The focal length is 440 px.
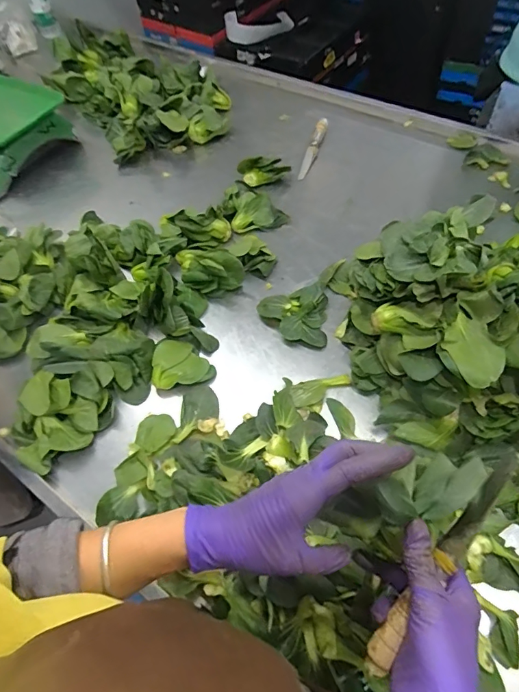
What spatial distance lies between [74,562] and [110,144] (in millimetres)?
976

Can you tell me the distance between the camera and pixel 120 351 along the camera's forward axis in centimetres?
67.3

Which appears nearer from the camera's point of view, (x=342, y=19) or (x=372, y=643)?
(x=372, y=643)

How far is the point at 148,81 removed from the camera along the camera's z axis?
1.068 m

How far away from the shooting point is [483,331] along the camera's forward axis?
53.1 cm

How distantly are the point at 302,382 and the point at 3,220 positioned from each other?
0.715 meters

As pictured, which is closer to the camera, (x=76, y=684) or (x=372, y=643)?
(x=76, y=684)

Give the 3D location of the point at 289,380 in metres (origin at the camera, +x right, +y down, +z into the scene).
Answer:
(0.045, 0.052, 0.661)

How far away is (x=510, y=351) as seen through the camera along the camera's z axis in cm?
51.2

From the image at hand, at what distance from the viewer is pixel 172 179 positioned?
3.271 feet

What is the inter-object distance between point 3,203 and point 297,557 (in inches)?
38.59

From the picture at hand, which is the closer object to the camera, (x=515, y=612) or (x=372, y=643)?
(x=372, y=643)

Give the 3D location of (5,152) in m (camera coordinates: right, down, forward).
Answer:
(-0.541, -0.412, 0.928)

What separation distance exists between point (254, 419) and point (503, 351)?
33.3 cm

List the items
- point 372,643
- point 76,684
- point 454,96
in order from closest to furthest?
point 76,684 < point 372,643 < point 454,96

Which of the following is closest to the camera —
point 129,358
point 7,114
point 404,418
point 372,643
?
point 372,643

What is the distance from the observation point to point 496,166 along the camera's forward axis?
908 mm

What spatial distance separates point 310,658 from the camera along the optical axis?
0.464 m

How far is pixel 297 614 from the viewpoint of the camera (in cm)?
48.7

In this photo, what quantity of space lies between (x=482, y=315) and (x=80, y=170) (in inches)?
36.65

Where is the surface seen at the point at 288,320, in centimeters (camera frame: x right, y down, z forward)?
(4.8, -4.2, 71.2)

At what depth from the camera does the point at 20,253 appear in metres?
0.799

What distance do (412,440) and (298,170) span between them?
0.646m
